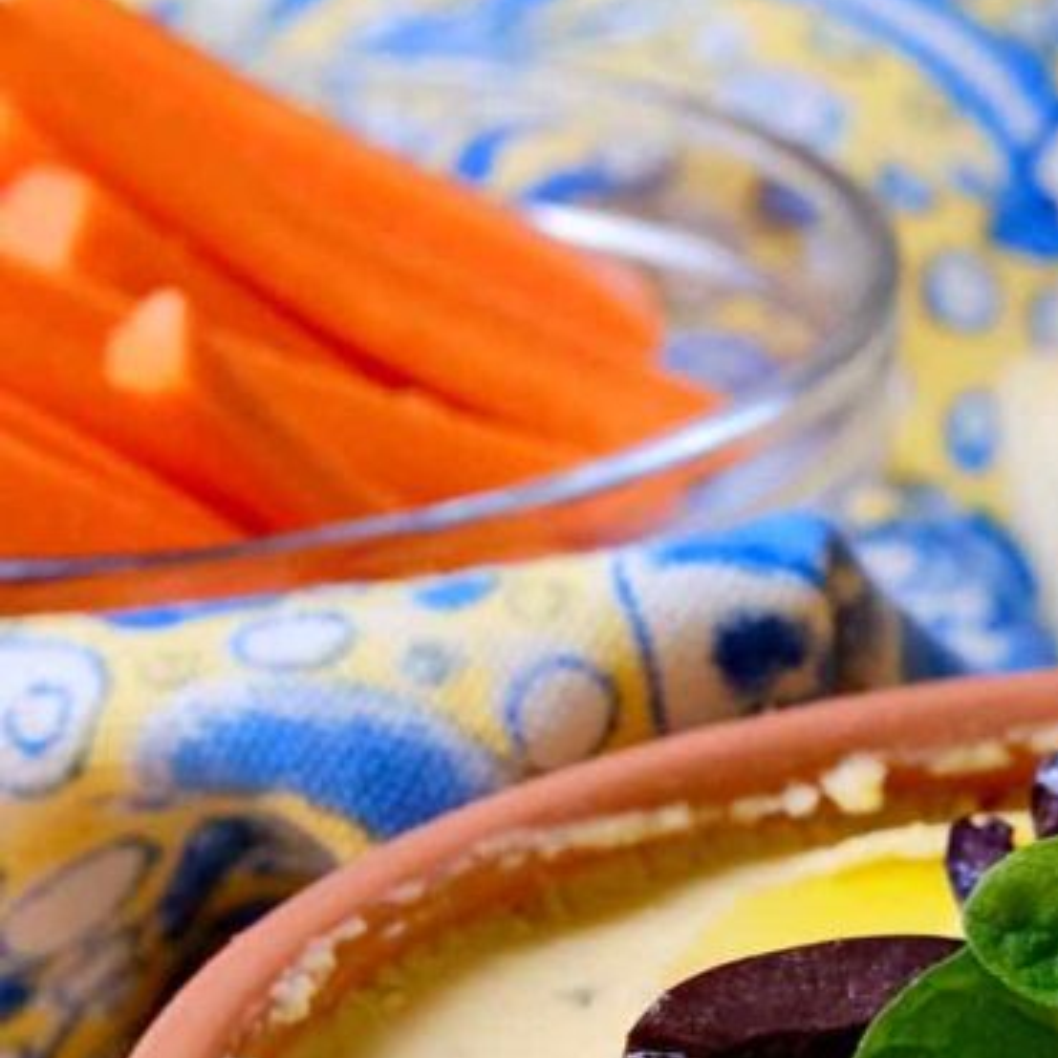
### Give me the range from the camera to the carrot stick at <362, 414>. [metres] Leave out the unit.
0.436

